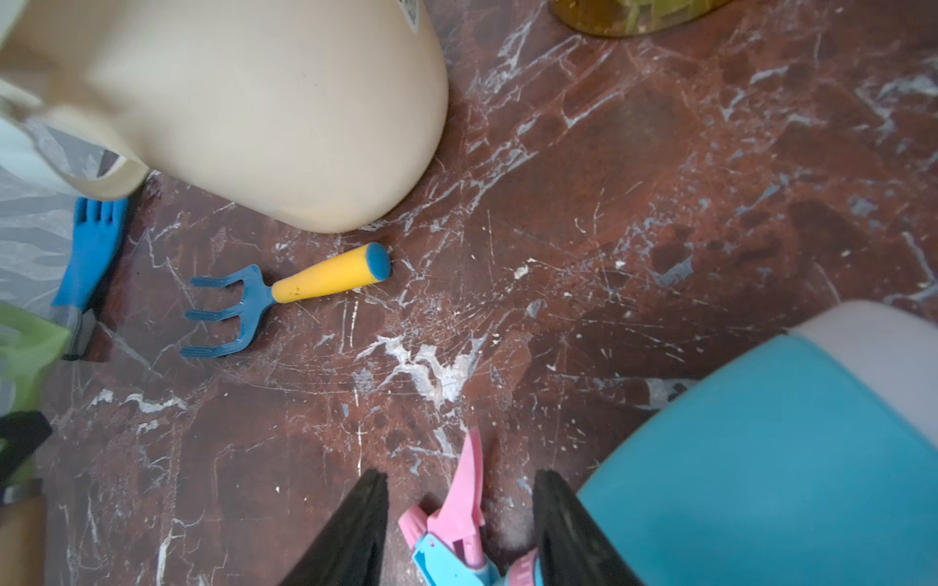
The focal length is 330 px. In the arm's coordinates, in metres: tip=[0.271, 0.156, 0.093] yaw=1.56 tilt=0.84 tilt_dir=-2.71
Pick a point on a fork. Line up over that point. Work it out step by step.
Fork: at (359, 267)
Going straight down, the gripper lands at: (533, 444)
Offset right in the picture ≈ -0.104 m
Offset up in the picture ≈ 0.099 m
Picture right, in the arm's axes = (cos(yaw), sin(yaw)) = (cos(1.56), sin(1.56)) = (0.011, 1.000)
Picture up, in the arm's axes = (-sin(yaw), cos(yaw)) = (-1.000, 0.011)
Move = offset right × picture right + offset up × picture up = -0.104 × (0.011, 1.000) + 0.099 × (-1.000, 0.011) = (-0.100, -0.103) m
Goal = tip + move = (0.271, 0.156) + (-0.100, -0.103) = (0.171, 0.053) m
Length of the move = √((-0.100)² + (-0.103)²) = 0.144 m
Lined up before the move (within 0.02 m)? 0.144 ≥ 0.02, so no
